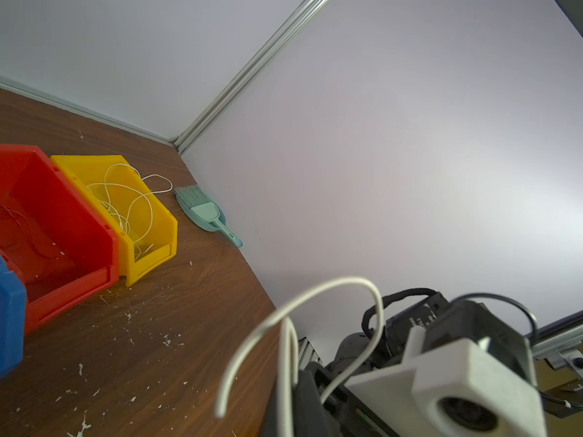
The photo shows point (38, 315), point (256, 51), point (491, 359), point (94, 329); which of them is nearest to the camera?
point (491, 359)

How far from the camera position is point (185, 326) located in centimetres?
42.4

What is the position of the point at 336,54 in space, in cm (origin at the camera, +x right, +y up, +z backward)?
(12.2, 41.0, -69.4)

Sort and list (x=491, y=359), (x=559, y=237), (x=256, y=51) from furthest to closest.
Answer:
(x=256, y=51)
(x=559, y=237)
(x=491, y=359)

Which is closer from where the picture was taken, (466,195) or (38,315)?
(38,315)

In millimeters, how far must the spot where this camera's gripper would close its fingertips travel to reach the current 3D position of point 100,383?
324

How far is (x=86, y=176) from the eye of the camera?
1.293 feet

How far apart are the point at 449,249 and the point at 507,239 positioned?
12.4 cm

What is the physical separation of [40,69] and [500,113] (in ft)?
3.150

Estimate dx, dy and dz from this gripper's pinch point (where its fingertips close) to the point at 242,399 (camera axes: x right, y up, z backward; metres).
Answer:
(-0.090, -0.252, -0.335)

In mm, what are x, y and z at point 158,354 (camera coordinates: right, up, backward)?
(-201, -192, -356)

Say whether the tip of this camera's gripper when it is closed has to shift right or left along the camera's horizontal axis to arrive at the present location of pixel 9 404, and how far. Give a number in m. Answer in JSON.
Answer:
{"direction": "left", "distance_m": 0.268}

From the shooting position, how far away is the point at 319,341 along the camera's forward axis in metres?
0.724

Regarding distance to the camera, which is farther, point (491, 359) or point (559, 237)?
point (559, 237)

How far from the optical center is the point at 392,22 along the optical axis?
2.157 feet

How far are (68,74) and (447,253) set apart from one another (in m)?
0.916

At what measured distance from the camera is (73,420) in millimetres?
244

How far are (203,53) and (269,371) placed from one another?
0.738m

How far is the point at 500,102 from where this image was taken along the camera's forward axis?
23.51 inches

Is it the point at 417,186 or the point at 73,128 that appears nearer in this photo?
the point at 73,128

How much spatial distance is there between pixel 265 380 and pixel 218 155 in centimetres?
61.1

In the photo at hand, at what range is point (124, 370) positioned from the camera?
30.9cm

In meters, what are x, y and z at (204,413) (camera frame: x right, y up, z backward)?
(-0.133, -0.281, -0.357)

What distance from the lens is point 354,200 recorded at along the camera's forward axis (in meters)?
0.684

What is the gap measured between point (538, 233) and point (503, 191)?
117mm

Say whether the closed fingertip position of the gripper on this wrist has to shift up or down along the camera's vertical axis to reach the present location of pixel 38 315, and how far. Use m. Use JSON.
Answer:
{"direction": "down", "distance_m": 0.036}

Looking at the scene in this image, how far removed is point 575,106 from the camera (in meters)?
0.562
